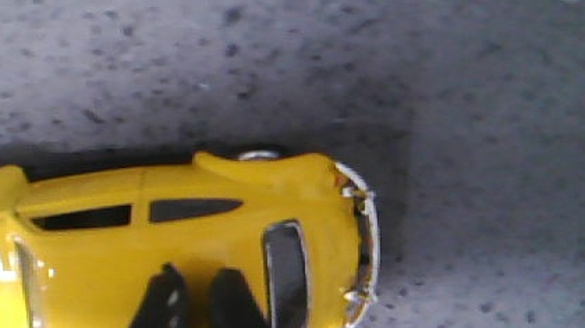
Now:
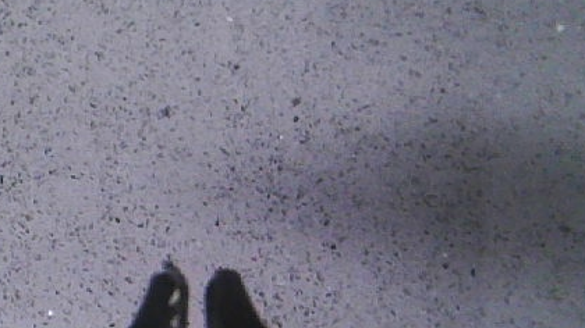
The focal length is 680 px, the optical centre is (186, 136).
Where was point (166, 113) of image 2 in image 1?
out of view
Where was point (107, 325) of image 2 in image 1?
out of view
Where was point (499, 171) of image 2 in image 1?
out of view
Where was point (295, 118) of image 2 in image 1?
[230, 51]
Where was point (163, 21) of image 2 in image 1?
out of view
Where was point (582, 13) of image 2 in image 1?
out of view
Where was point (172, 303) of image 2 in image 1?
on the gripper
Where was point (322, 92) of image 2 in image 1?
out of view
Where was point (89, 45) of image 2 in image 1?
out of view
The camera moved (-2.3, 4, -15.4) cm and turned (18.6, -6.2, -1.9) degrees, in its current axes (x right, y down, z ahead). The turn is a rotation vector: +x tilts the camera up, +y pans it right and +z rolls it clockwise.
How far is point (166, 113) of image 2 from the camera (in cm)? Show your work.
Match in image 1: out of view, so can't triangulate
Depth ≈ 31.4 cm
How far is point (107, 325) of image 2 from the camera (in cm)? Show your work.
Match in image 1: out of view, so can't triangulate
Depth ≈ 30.3 cm
